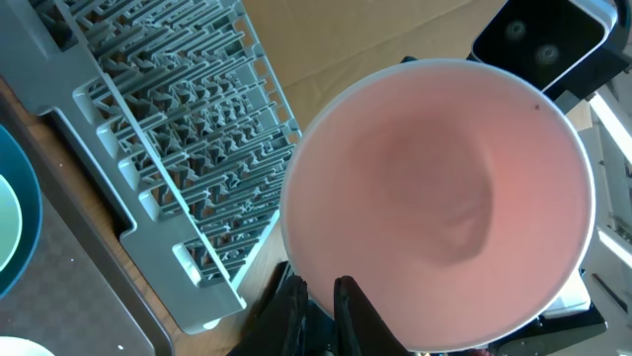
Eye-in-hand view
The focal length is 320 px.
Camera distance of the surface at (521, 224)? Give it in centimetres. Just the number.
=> 12.2
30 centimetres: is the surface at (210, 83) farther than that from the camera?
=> yes
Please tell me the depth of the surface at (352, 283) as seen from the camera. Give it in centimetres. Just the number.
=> 8.5
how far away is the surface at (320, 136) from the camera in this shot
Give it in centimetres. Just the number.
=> 11.5
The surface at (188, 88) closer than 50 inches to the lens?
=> yes
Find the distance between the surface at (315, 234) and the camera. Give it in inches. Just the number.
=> 4.8
